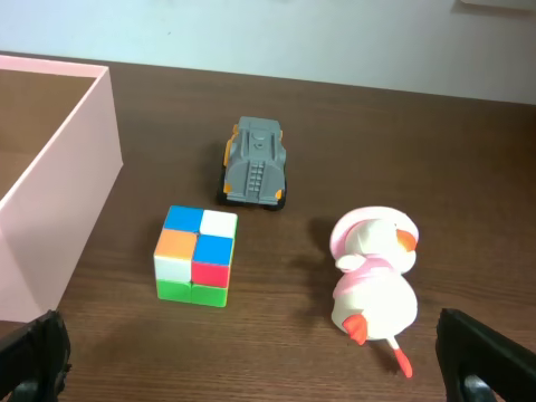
If the colour cube near (198, 254) is going to bump into the white-pink duck by moving sideways, it has to move which way in the picture, right or left?
right
To crop the grey toy truck out of the photo while keeping the colour cube near (198, 254), which edge should you trim from: top or bottom?
top
To help someone find the colour cube near (198, 254), should I tell them to look left of the white-pink duck in the image?
yes
